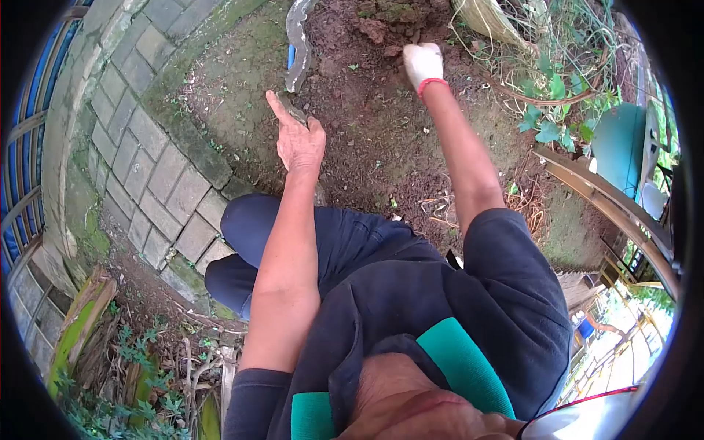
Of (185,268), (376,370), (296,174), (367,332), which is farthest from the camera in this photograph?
(185,268)

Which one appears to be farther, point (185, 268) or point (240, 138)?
point (185, 268)

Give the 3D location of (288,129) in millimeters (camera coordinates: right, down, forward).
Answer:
(-93, -146, 352)

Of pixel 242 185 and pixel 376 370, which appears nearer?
pixel 376 370

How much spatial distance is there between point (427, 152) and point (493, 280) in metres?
0.415

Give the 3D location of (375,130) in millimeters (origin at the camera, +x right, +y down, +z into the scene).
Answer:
(70, -192, 481)

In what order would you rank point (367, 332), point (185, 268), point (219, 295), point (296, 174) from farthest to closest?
point (185, 268) → point (219, 295) → point (296, 174) → point (367, 332)

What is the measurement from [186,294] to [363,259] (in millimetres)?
856

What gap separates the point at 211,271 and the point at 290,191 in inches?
13.04

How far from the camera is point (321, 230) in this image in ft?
1.310

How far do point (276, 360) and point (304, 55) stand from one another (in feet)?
1.412

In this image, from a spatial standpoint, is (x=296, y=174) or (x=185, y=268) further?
(x=185, y=268)

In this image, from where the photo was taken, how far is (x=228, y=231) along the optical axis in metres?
0.401

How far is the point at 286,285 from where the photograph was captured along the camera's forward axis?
245 mm

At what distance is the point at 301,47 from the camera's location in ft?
0.982

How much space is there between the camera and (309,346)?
19.6 centimetres

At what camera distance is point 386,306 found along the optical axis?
0.209m

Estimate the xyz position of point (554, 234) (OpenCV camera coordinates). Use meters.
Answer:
(1.024, 0.089, 0.726)

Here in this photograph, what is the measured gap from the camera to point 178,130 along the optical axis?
0.512 meters

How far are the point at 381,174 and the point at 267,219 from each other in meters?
0.295

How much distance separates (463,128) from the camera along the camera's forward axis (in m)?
0.278

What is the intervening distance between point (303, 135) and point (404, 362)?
35.1 centimetres

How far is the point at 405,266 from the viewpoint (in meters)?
0.250
